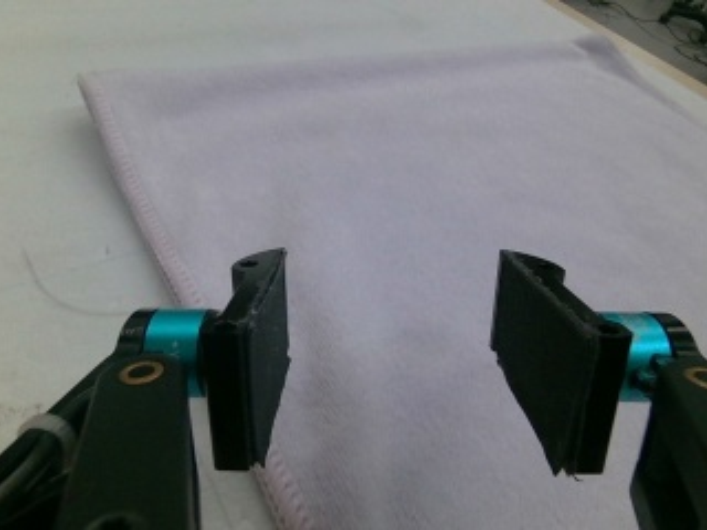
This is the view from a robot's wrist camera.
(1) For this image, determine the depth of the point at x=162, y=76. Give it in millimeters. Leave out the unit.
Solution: 232
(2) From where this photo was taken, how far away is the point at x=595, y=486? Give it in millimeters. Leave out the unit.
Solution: 142
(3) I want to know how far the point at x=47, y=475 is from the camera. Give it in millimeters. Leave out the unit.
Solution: 58
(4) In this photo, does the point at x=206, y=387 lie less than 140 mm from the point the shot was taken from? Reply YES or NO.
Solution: YES.
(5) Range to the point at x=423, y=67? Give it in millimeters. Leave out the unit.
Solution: 305
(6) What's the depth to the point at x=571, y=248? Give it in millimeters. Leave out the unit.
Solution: 215
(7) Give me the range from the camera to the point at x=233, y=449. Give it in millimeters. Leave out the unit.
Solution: 75
